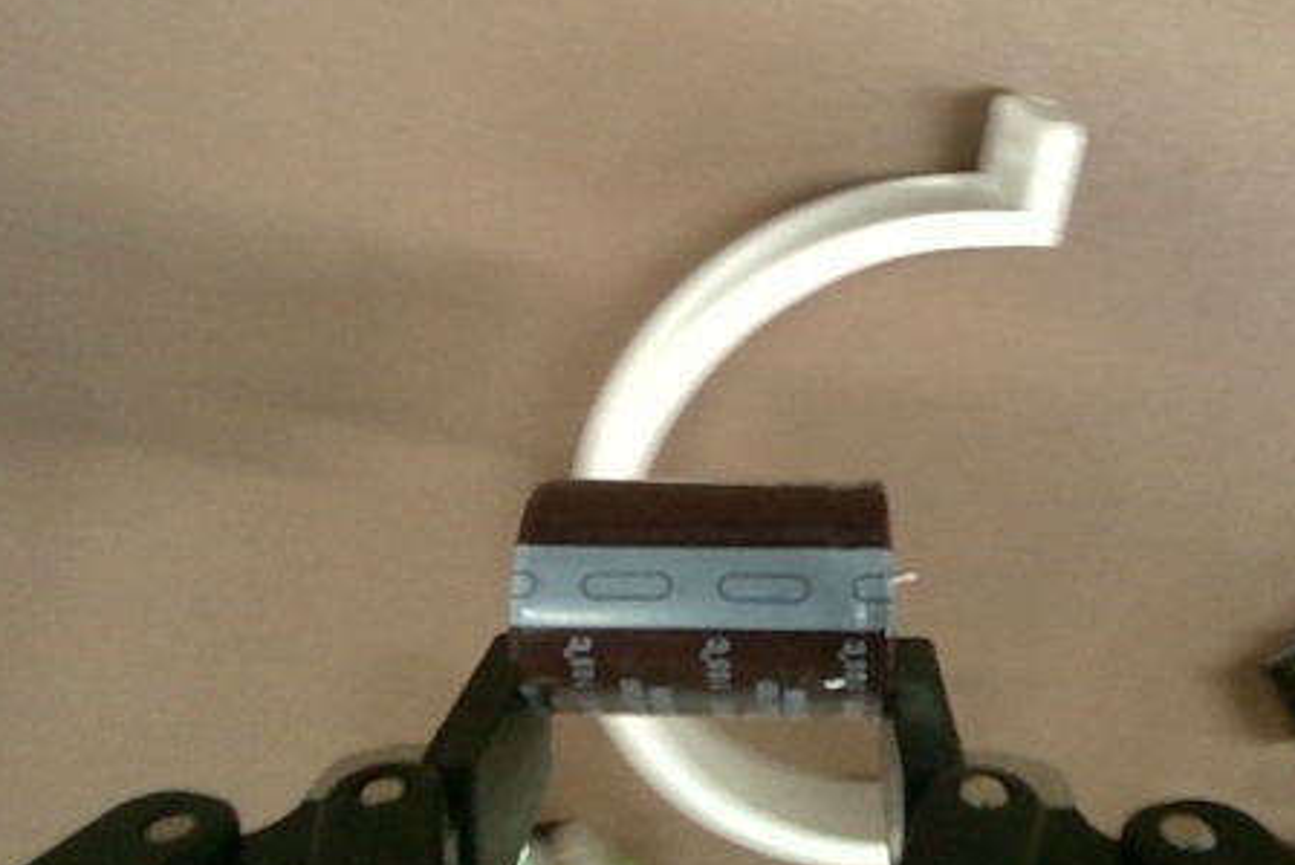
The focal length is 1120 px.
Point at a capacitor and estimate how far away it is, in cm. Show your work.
Location: (666, 597)
Edges: (513, 596), (891, 601)
Span in the image = sqrt((891 - 513)^2 + (601 - 596)^2) = 378 px
Physical span ≈ 4.6 cm
Distance from the camera = focal length * physical span / span in the image = 1120 * 4.6 / 378 = 13.6 cm
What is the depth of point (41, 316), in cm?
21.2
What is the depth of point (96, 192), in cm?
20.7
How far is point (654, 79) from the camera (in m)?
0.219
